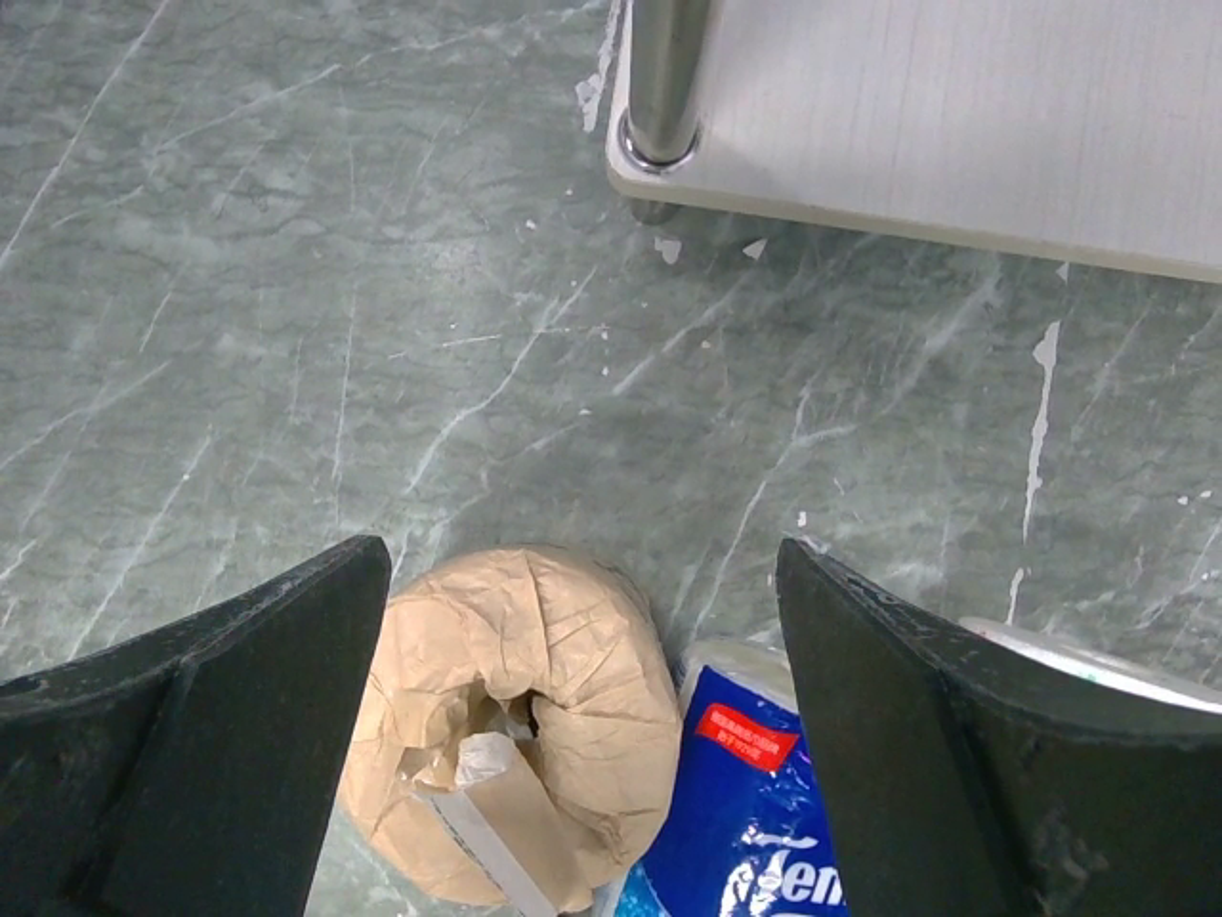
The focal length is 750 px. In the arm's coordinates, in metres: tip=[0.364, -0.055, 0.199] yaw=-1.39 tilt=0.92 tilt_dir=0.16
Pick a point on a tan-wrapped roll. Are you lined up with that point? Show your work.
Tan-wrapped roll: at (541, 625)
Spot straight below the gripper: (608, 527)
Offset right in the image: about -0.020 m
Offset up in the image: about -0.024 m
Image right, in the arm's axes = (cos(yaw), sin(yaw)) = (cos(-1.39), sin(-1.39)) = (0.180, -0.984)
Image up, in the arm's axes = (-sin(yaw), cos(yaw)) = (0.984, 0.180)
Move = offset right * image right + offset up * image up = -0.020 * (0.180, -0.984) + (-0.024) * (0.984, 0.180) = (-0.027, 0.015) m
Target = tip + move = (0.364, -0.055) + (-0.027, 0.015) = (0.337, -0.040) m
Length of the move = sqrt((-0.027)^2 + 0.015^2) = 0.031 m
Lined up (within 0.02 m)? 0.031 >= 0.02, so no
